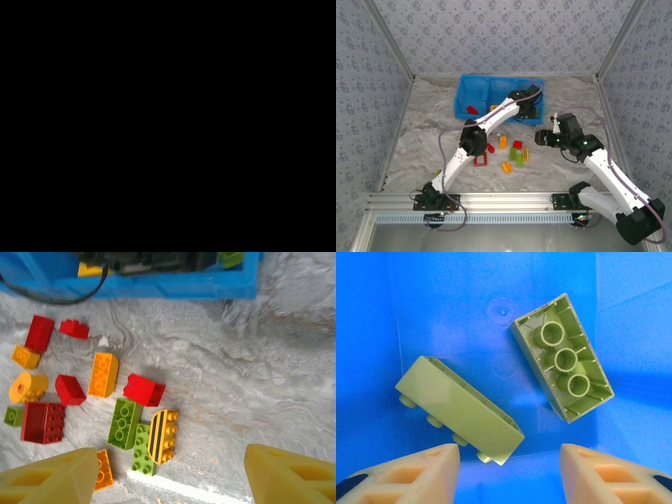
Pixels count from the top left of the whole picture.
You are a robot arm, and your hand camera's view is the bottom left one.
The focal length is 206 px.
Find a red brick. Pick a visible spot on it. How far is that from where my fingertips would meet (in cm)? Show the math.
Where the fingertips would meet: at (171, 455), depth: about 9.3 cm
Red brick: at (144, 389), depth: about 25.2 cm
Ahead = object depth - fingertip depth = 25.2 - 9.3 = 15.9 cm
Right of the fingertips: about -3.1 cm
Down from the fingertips: about -2.1 cm
Distance = sqrt(ahead^2 + right^2 + down^2) = sqrt(15.9^2 + (-3.1)^2 + (-2.1)^2) = 16.3 cm
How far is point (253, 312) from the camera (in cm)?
24.4
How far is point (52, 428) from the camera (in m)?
0.32
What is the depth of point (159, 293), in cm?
26.6
